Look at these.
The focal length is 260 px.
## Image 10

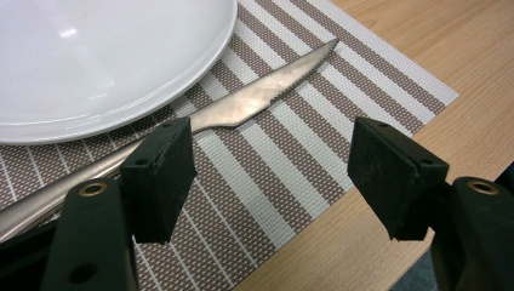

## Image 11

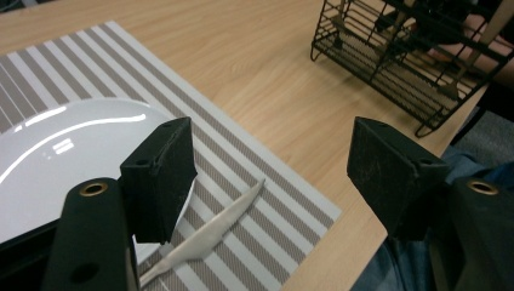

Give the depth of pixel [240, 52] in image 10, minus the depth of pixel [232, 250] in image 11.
-5.3 cm.

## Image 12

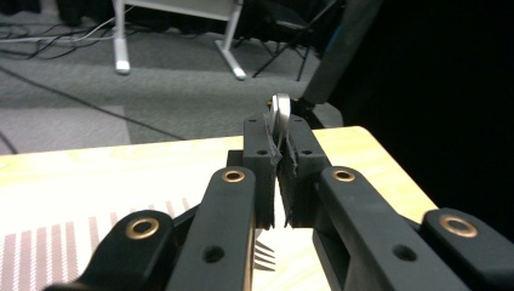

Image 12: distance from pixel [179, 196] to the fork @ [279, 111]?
31.4 cm.

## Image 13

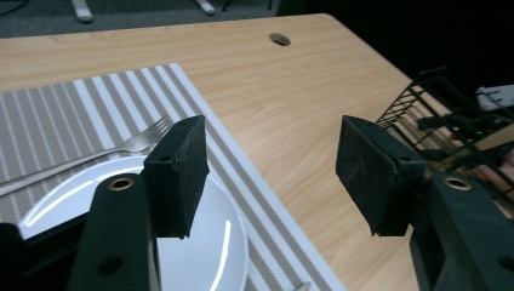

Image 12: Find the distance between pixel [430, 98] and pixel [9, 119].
182.3 cm.

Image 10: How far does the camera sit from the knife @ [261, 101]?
15.5 cm.

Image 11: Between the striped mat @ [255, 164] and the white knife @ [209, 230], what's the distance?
8.7 cm.

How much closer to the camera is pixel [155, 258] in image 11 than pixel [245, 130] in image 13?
16.0 cm.

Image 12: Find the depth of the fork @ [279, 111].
9.8 cm.

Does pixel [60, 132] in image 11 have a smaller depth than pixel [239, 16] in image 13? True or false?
True.

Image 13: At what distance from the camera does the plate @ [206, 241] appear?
26.7 cm.

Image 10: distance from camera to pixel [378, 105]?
16.1 cm.

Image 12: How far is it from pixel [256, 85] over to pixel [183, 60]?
54.3 cm.

